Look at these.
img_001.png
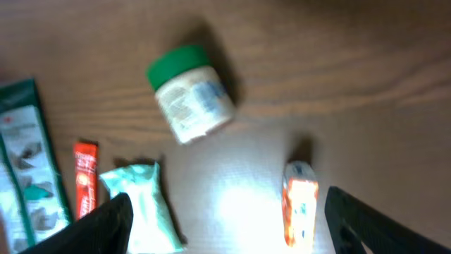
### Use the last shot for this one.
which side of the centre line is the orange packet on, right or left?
left

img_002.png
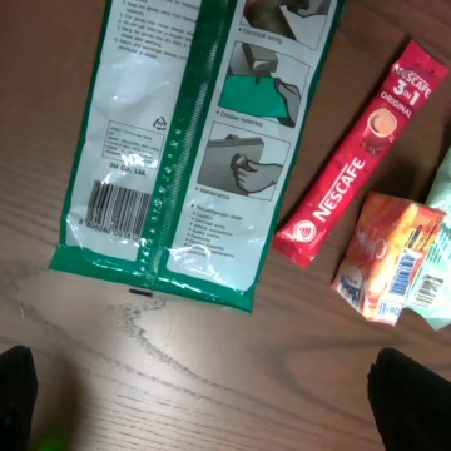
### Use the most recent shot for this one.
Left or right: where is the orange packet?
right

